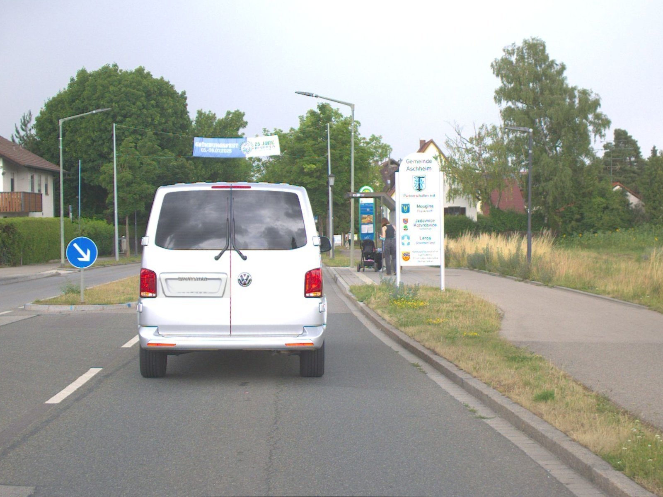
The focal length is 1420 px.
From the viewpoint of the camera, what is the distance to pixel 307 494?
8.15m

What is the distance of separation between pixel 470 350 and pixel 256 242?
12.8 feet

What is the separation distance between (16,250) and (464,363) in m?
46.8

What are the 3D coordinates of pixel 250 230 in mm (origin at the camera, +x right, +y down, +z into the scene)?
(-764, -169, 13376)

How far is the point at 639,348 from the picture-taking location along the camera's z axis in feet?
58.5

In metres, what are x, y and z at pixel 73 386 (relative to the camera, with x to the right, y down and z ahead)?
(-2.44, 1.30, 13.42)

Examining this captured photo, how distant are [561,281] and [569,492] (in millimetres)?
27810

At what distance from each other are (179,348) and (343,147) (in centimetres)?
6345

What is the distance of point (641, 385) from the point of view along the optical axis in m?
13.6

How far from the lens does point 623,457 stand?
886cm

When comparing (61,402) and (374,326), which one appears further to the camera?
(374,326)

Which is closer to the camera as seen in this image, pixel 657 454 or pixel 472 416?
pixel 657 454

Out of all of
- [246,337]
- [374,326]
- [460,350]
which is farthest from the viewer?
[374,326]

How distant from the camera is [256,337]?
13.3 meters

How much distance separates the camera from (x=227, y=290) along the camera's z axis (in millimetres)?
13300

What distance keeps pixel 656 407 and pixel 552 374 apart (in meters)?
1.97

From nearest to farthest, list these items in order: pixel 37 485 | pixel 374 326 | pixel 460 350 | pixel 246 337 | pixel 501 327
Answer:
pixel 37 485, pixel 246 337, pixel 460 350, pixel 501 327, pixel 374 326

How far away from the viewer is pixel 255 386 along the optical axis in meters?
13.6

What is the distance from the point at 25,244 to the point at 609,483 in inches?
2120

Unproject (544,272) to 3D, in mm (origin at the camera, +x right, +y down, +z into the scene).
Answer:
(5716, 640, 38195)

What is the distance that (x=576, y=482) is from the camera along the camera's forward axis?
869cm

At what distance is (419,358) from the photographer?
16.7m
